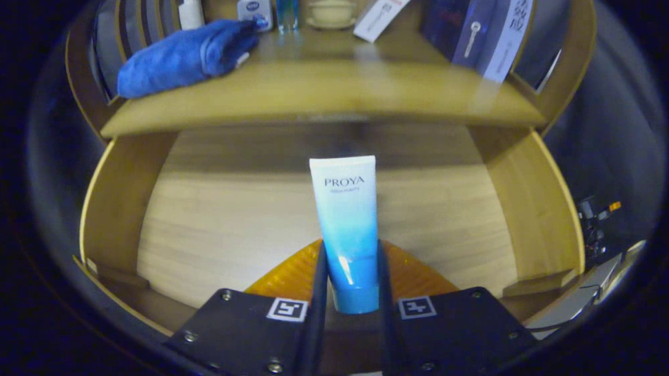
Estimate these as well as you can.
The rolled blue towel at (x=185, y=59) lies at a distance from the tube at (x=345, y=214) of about 219 millimeters.
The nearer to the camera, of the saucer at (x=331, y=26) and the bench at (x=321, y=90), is the bench.
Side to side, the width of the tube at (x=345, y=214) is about 34 millimeters.
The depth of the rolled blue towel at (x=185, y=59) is 139 millimeters.
